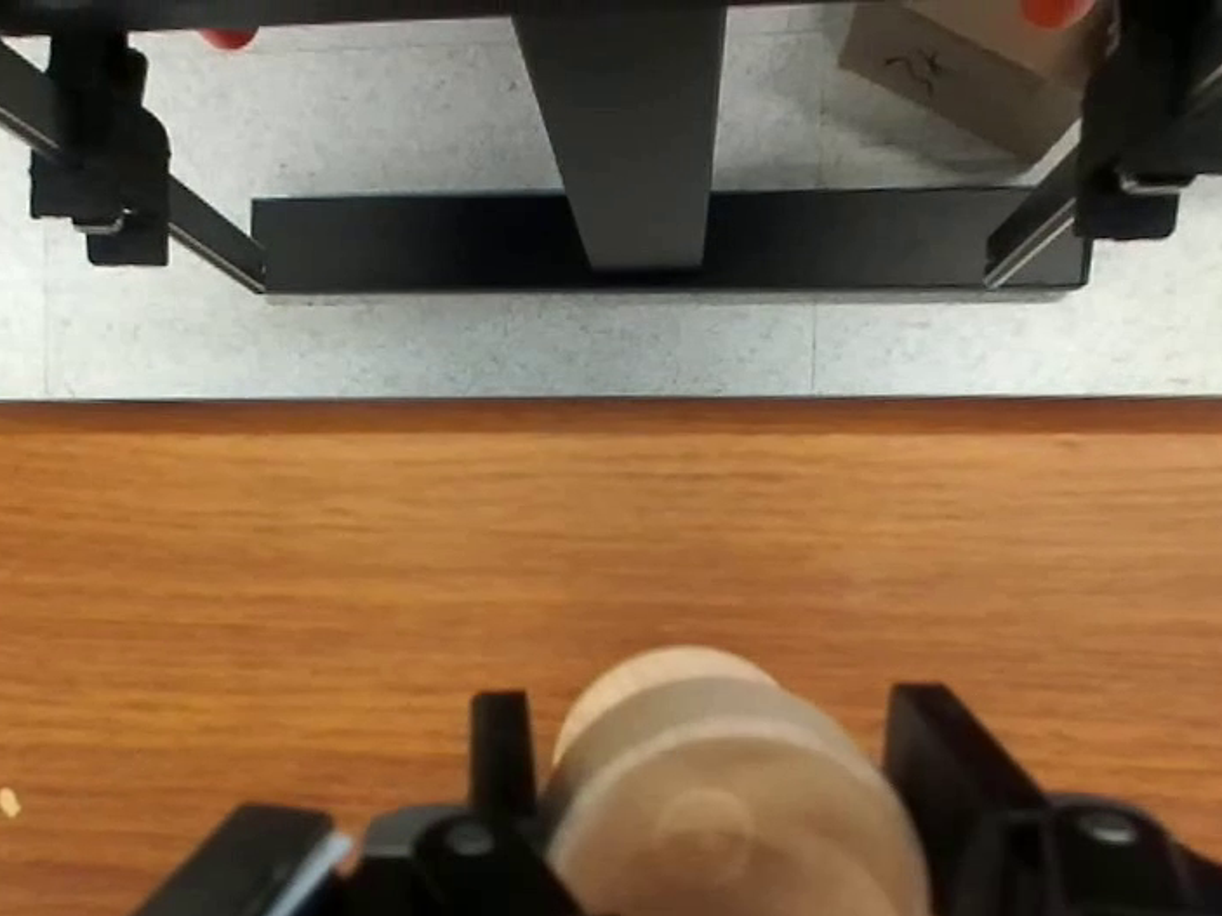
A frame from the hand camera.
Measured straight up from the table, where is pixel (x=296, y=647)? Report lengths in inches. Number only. 0.0
